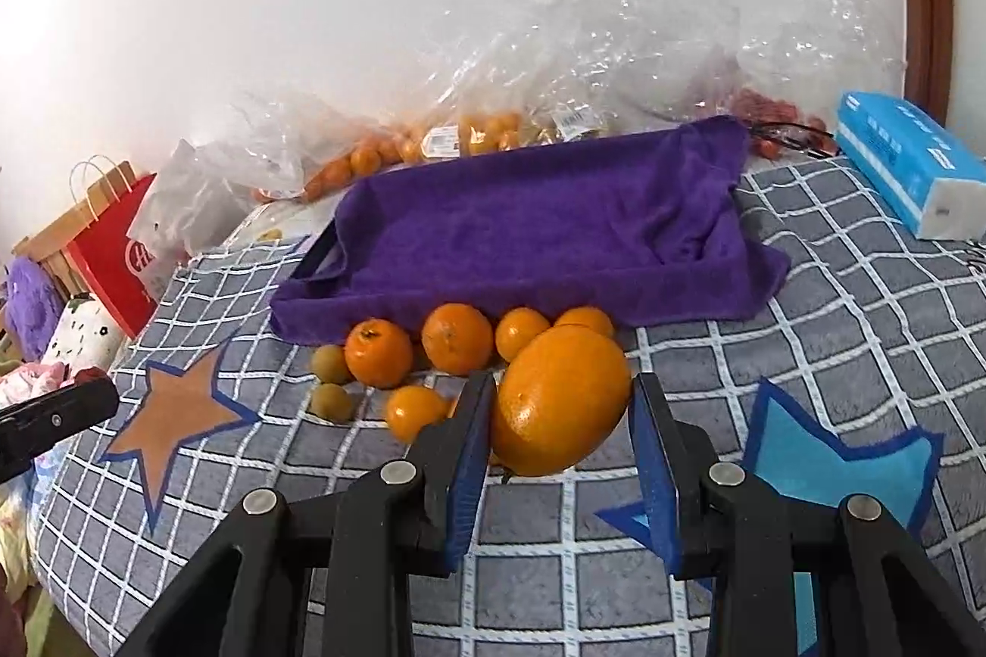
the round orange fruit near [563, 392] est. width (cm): 4.0
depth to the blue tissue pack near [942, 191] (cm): 24.6
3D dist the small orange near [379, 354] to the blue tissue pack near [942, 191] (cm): 38.9
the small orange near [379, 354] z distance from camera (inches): 10.0
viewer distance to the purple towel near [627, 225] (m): 0.345
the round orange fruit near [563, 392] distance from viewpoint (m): 0.104
